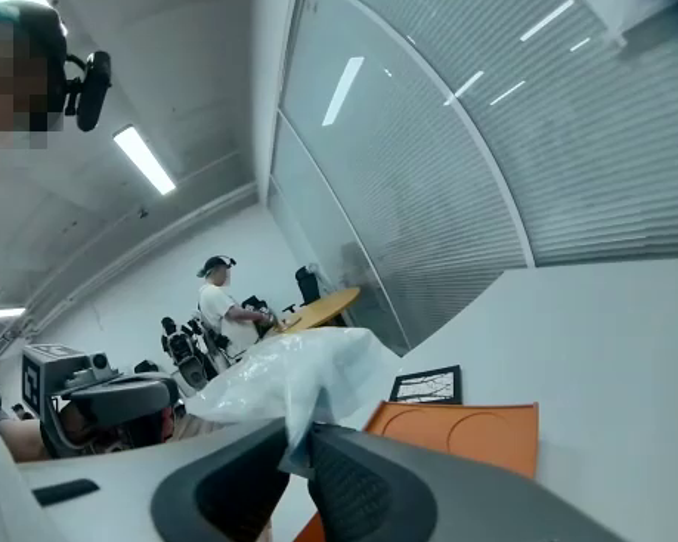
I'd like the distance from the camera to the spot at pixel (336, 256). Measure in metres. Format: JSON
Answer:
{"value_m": 2.23}
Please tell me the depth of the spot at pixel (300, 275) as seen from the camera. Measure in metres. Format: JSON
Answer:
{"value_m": 3.37}
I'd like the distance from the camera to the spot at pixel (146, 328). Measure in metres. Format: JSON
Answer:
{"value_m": 2.87}
